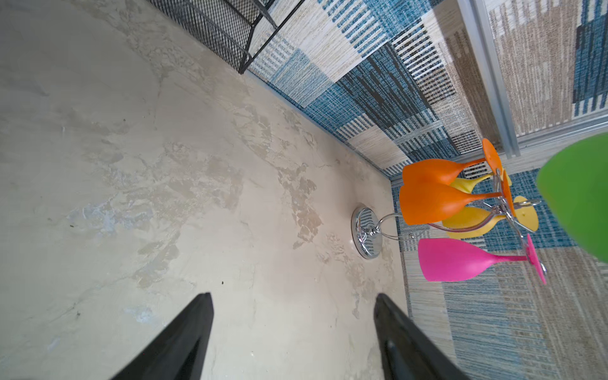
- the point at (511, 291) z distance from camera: 60 cm.
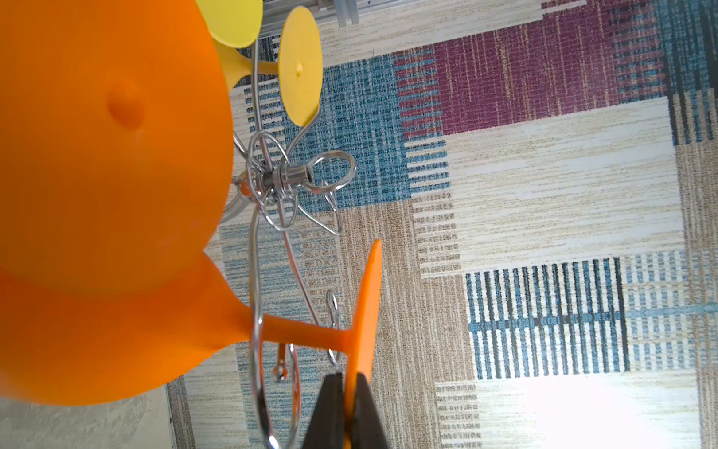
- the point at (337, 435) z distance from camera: 7 cm.
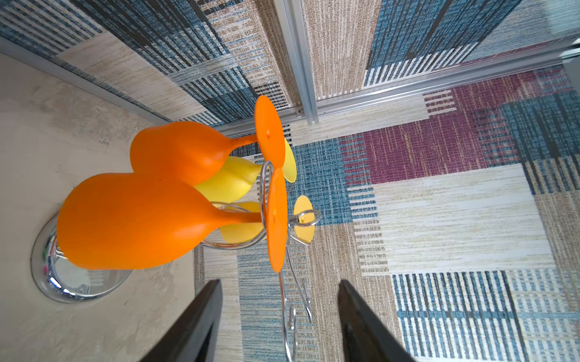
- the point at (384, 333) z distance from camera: 6 cm.
